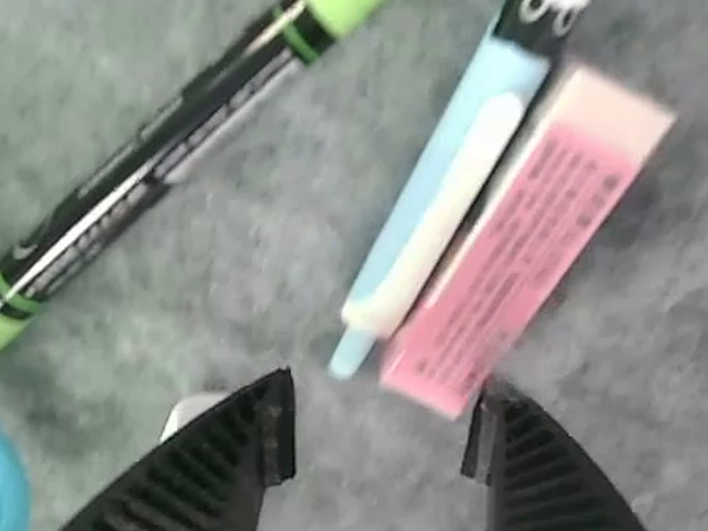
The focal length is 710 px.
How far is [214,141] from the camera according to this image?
0.123 metres

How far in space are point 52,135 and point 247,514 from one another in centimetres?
7.2

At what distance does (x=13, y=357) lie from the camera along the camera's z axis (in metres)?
0.147

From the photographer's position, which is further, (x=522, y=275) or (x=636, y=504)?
(x=636, y=504)

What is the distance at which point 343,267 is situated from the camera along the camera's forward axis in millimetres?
132

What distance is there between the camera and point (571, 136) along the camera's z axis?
109 millimetres

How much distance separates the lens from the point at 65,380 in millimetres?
148

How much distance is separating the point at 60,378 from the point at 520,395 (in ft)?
0.307

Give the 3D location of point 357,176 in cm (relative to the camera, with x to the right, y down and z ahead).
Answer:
(0.1, -1.6, 12.4)

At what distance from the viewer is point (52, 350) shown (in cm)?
14.5

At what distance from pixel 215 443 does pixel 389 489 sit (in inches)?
2.20

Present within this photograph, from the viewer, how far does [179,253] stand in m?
0.133

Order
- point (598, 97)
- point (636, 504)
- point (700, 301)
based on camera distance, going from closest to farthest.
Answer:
1. point (598, 97)
2. point (700, 301)
3. point (636, 504)

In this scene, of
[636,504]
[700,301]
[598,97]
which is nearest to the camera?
[598,97]

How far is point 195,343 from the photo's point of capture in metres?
0.142

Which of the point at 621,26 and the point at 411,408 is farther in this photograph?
the point at 411,408

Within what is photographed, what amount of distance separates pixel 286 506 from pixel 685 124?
112 millimetres

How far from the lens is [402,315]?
0.131 metres

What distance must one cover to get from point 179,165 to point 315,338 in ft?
0.137

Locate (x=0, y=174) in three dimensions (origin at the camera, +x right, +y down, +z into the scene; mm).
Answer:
(-63, -16, 129)

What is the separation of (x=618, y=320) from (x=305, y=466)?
2.83 inches

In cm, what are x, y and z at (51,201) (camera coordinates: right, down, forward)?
(-5.5, -1.2, 13.0)
